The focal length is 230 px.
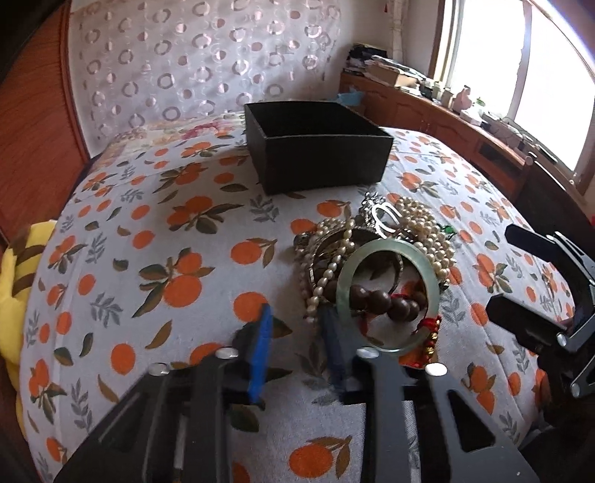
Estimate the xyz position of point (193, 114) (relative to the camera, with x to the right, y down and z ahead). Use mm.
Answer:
(-906, -1208, 1574)

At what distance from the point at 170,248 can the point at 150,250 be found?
1.9 centimetres

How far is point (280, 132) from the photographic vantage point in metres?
0.265

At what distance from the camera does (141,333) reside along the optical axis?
4.44 inches

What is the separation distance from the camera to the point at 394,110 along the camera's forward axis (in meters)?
1.356

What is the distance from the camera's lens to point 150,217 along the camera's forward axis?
0.581 ft

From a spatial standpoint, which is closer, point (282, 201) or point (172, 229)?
point (172, 229)

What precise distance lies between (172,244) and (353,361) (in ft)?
0.497

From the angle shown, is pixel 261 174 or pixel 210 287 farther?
pixel 261 174

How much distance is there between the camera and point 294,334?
12.4 cm

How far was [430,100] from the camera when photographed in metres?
1.201

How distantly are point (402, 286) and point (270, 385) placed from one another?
0.109 m

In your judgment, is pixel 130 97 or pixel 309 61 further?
pixel 309 61

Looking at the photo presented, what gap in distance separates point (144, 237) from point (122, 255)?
0.025 meters

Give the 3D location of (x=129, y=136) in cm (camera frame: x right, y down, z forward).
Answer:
(-91.6, -63.5, 87.3)

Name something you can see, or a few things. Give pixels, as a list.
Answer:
- bangle (386, 293)
- yellow plush toy (18, 268)

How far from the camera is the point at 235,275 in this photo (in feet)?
0.481

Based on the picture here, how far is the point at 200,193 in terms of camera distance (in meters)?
0.200
